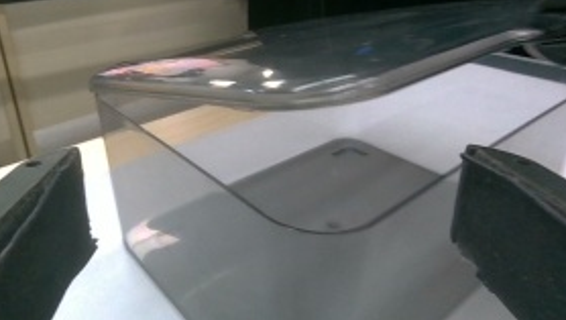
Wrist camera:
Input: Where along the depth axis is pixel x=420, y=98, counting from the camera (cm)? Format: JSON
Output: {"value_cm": 34.1}
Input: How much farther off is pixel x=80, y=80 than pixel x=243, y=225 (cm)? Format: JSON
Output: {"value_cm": 125.3}
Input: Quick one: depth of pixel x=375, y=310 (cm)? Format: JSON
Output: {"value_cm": 16.4}
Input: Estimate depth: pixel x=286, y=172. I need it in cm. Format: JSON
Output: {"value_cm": 34.8}
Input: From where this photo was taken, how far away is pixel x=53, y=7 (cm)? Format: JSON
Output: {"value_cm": 124.6}
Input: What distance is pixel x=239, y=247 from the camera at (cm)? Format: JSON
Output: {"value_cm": 15.4}
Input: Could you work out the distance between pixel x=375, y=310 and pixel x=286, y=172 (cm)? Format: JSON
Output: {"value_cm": 19.1}
